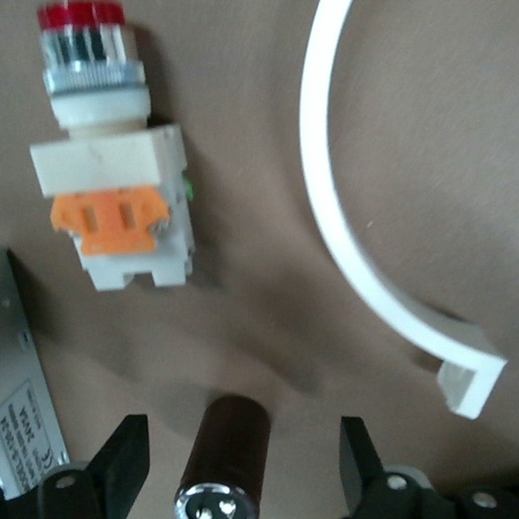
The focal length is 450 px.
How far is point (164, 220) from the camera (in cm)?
13.0
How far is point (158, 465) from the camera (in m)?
0.20
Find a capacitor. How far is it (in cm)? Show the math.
Location: (223, 482)
Edges: (189, 455), (263, 480)
Size in the image = √((263 − 189)² + (480 − 455)²) = 78 px
Physical size ≈ 2.8 cm
Depth = focal length × physical size ÷ size in the image = 450 × 2.8 ÷ 78 = 16.2 cm
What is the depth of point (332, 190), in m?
0.12
